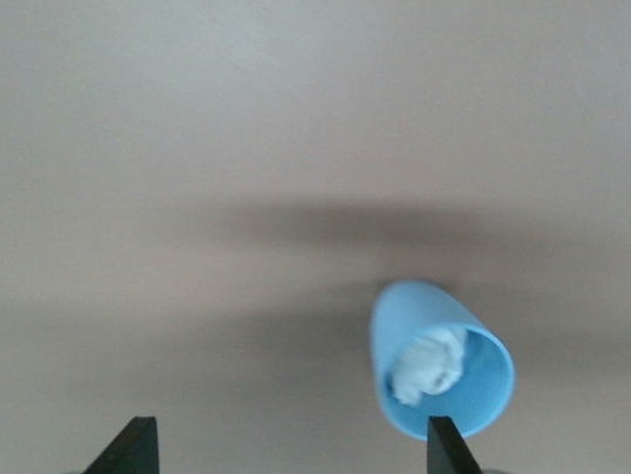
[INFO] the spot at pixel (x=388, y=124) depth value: 32 centimetres
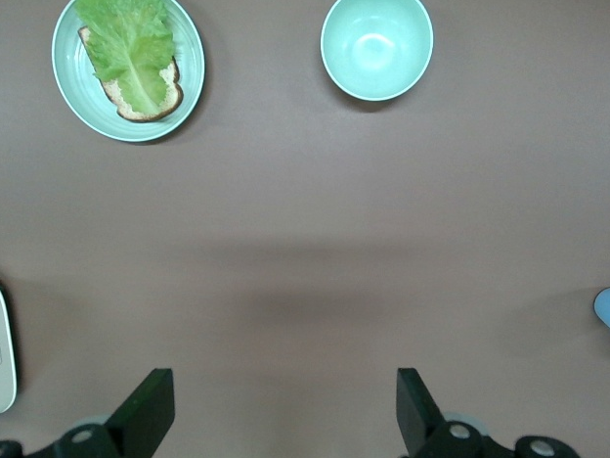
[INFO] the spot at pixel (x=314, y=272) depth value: 56 centimetres
